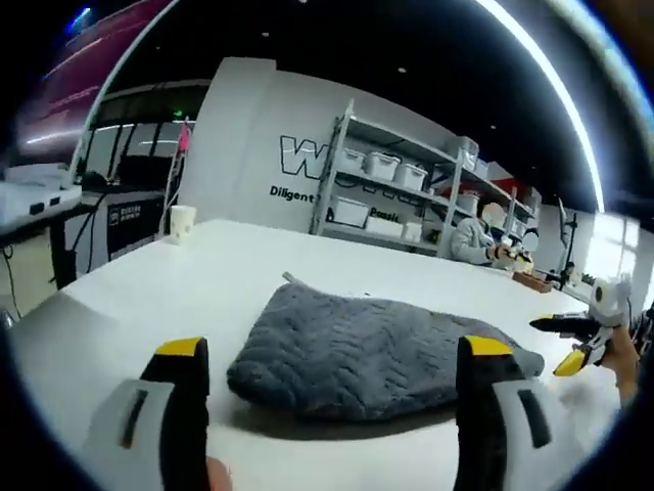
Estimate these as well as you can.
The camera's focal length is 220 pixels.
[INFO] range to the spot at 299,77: 213.5 centimetres
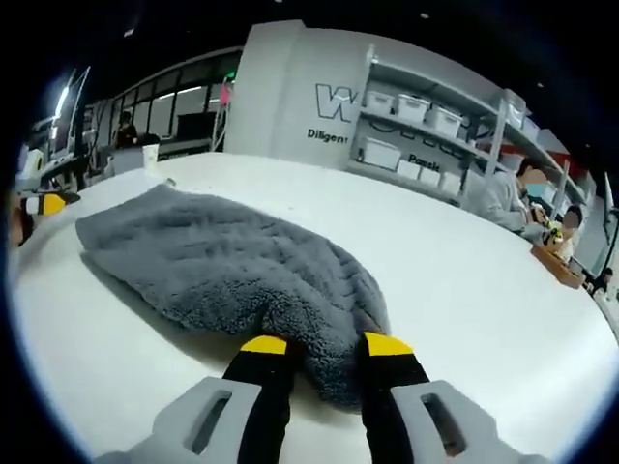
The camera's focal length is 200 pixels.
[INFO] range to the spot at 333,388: 7.8 centimetres
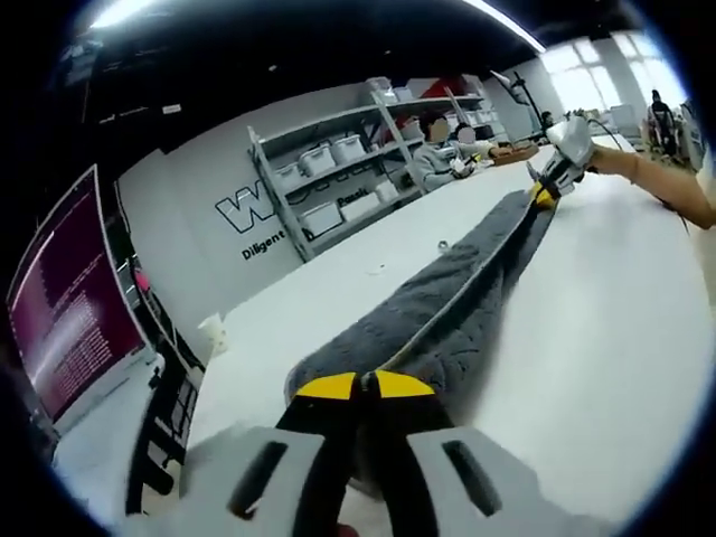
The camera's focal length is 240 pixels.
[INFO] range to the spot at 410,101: 254.1 centimetres
